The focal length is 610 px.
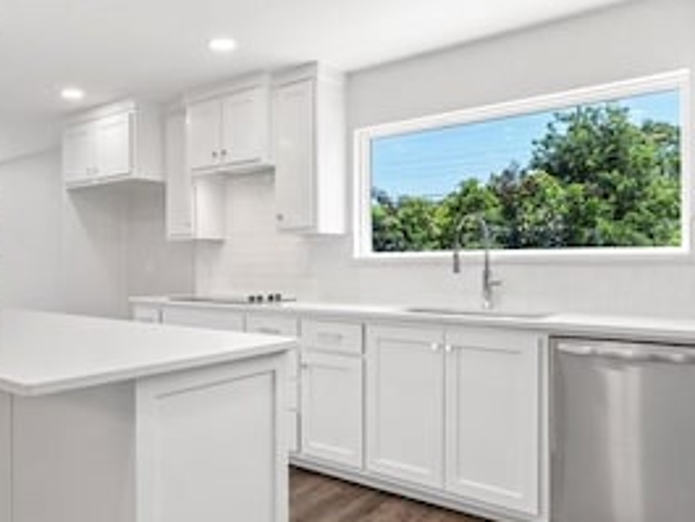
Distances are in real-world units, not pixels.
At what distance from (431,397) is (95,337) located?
1.60 meters

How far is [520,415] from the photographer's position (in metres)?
2.74

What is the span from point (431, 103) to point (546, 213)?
95 centimetres

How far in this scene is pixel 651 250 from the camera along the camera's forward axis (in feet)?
10.2

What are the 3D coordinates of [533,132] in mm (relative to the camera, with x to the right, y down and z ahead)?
(969, -697, 3470)

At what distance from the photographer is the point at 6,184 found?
7.01 m

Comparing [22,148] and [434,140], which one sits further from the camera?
[22,148]

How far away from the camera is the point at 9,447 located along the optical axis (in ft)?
6.30

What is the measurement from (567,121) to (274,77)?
1.81 metres

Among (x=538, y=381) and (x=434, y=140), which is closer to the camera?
(x=538, y=381)

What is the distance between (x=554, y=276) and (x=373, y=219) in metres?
1.19

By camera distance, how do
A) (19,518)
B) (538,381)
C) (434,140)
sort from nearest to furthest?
(19,518) → (538,381) → (434,140)

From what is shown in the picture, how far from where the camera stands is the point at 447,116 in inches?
145

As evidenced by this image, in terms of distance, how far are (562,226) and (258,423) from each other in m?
2.13

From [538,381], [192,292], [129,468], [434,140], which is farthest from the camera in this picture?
[192,292]

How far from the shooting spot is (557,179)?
3.39m

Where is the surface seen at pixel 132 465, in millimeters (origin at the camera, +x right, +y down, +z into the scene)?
(-573, 534, 1526)

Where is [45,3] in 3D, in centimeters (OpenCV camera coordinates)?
(-148, -124, 279)

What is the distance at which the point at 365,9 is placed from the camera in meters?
3.04

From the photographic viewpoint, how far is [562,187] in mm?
3374

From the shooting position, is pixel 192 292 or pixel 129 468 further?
pixel 192 292

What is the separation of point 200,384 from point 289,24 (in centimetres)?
219

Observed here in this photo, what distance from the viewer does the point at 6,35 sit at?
3.16 m
